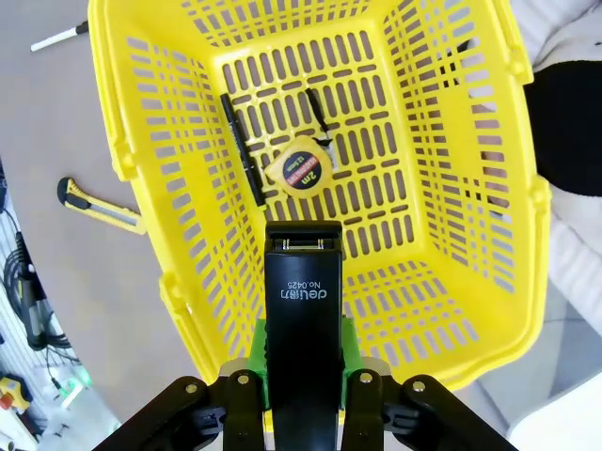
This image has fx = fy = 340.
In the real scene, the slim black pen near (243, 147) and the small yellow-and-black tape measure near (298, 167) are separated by 0.062 meters, point to point.
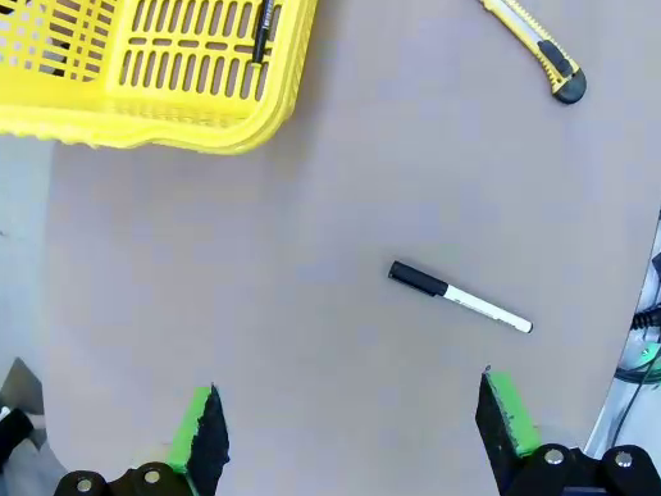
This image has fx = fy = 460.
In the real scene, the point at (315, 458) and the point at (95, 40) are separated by 0.452 meters, point to point.
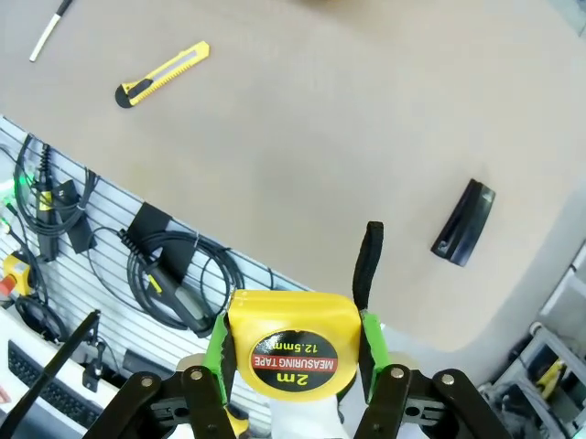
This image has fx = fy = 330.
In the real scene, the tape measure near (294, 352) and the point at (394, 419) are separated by 0.057 meters, point to point.
